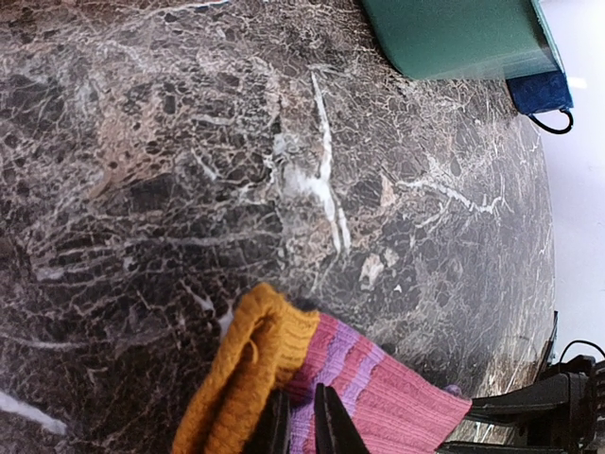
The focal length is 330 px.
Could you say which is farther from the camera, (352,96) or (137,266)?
(352,96)

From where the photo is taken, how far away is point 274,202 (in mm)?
105

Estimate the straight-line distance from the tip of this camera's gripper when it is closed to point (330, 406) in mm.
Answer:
19

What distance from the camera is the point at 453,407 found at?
145 millimetres

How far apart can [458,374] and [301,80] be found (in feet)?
0.674

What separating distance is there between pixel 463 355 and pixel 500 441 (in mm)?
255

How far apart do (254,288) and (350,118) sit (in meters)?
0.081

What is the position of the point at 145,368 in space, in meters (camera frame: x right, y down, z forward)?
(-0.040, 0.038, 0.075)

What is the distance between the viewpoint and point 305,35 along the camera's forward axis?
0.118 meters

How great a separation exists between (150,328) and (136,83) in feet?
0.221

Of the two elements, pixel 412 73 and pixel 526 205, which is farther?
pixel 526 205

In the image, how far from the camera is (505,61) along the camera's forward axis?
131mm

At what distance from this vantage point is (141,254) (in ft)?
0.255

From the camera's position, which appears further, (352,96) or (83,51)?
(352,96)

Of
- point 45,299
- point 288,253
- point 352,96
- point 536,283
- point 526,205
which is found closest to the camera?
point 45,299

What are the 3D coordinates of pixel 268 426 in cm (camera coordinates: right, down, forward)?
(-0.6, 4.6, 6.6)

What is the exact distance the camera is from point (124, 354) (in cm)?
7.2

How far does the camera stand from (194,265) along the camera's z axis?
87mm

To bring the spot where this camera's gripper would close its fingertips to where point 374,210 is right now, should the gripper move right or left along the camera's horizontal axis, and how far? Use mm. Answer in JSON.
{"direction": "right", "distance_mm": 32}

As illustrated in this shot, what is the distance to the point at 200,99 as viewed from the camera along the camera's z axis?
3.54 inches

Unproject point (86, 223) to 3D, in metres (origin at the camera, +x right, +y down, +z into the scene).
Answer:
(-0.052, -0.001, 0.069)

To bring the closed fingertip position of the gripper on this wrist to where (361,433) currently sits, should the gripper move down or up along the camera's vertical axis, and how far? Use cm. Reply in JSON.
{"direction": "down", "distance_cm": 3.4}

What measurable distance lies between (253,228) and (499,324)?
0.869 feet

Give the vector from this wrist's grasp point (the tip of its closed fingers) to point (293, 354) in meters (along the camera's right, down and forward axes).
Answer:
(-0.002, -0.012, 0.006)

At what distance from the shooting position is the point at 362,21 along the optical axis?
143 millimetres

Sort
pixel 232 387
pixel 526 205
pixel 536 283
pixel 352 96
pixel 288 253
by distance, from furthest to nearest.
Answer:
pixel 536 283
pixel 526 205
pixel 352 96
pixel 288 253
pixel 232 387
